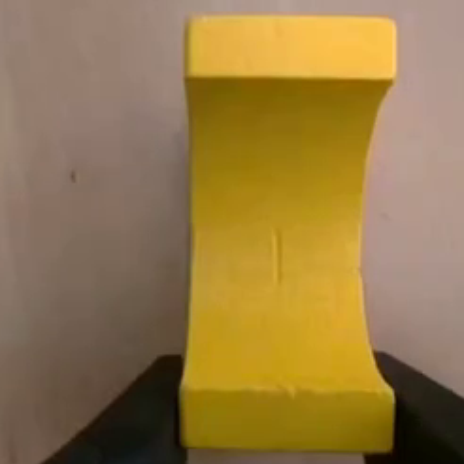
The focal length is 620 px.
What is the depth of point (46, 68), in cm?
12.5
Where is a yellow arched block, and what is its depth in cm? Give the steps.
Pixel: (289, 74)
Opposite edges: (287, 449), (289, 17)
Apparent size = sqrt((289 - 287)^2 + (449 - 17)^2) = 432 px
True size ≈ 5.9 cm
Depth = focal length * true size / apparent size = 620 * 5.9 / 432 = 8.5 cm
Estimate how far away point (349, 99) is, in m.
0.086
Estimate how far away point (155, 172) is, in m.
0.124
